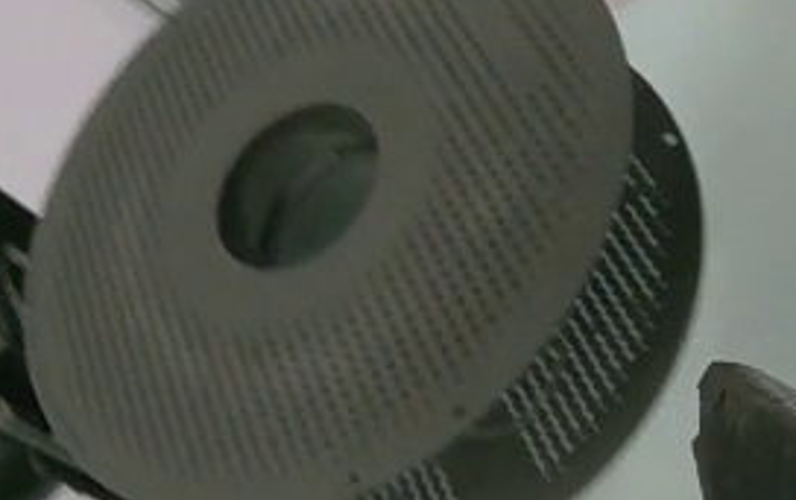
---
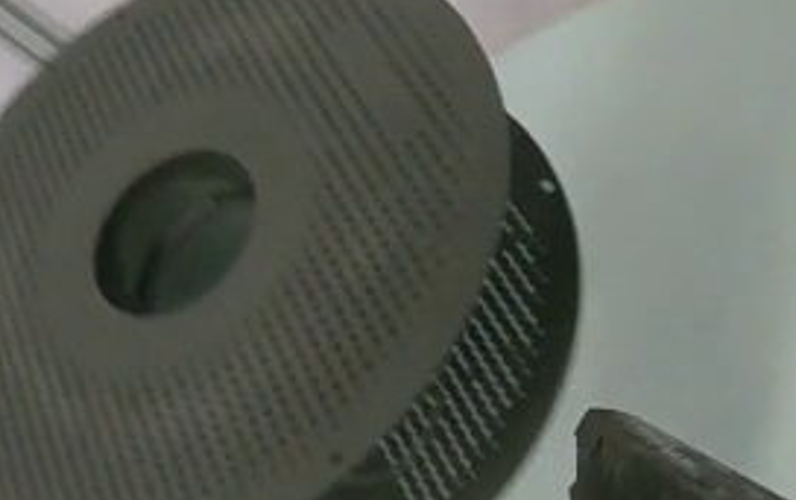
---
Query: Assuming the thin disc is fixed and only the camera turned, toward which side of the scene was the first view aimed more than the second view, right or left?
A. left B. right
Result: A.
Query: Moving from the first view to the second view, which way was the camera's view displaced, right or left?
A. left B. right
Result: B.
